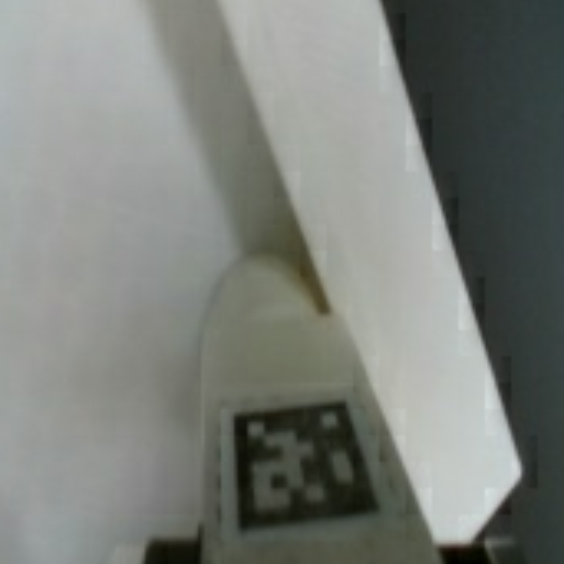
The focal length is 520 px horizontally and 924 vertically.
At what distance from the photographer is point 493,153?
14.5 centimetres

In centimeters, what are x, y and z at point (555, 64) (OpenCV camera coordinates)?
(7.5, -3.3, 14.4)

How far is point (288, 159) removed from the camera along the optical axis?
10.8 centimetres

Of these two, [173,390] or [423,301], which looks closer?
[423,301]

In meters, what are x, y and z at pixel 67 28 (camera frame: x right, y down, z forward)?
(-0.050, -0.033, 0.121)

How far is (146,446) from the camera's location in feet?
0.461

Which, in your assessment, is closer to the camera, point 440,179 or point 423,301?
point 423,301

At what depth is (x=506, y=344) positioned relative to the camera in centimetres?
15.5

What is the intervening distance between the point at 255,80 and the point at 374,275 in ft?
0.117

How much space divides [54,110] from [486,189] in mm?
114

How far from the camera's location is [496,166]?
14.6 cm

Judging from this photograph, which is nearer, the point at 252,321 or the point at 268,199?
the point at 252,321

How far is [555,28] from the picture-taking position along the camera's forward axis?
0.466ft

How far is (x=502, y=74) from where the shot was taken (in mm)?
142

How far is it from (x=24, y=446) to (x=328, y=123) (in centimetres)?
9.2

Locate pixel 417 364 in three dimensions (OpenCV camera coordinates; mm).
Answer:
(31, 11, 121)

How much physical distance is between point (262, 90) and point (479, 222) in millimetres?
75

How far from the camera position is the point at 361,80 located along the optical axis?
0.108 m

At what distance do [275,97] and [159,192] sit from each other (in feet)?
0.129

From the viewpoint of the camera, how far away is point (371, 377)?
120mm

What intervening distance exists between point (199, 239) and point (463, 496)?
7.5 cm
